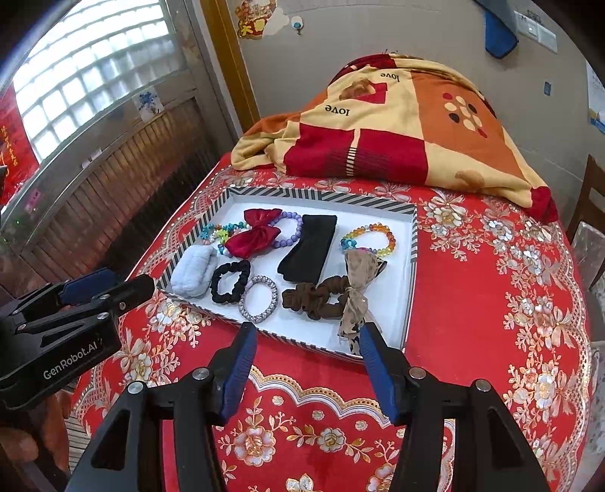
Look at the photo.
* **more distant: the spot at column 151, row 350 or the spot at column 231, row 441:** spot at column 151, row 350
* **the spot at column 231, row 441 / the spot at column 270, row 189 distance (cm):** 37.2
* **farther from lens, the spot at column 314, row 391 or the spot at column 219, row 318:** spot at column 219, row 318
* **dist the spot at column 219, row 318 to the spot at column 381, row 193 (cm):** 32.7
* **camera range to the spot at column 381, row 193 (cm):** 38.1
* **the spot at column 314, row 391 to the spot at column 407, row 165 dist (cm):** 37.8
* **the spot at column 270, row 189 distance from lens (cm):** 37.9
